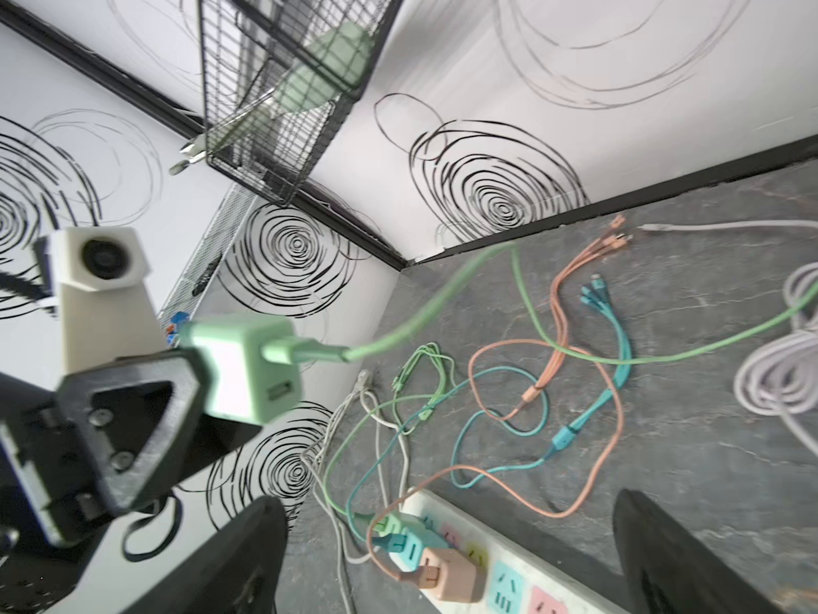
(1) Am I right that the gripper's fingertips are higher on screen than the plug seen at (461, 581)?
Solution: yes
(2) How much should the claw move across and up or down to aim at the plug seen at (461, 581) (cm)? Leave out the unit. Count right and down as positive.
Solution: 1.3, 23.9
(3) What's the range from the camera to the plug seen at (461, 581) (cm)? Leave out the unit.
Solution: 29.6
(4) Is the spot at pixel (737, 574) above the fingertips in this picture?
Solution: no
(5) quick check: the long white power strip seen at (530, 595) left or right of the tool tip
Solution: right
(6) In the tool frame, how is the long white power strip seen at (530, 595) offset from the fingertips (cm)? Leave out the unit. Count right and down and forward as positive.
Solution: 6.7, 22.2, 8.7
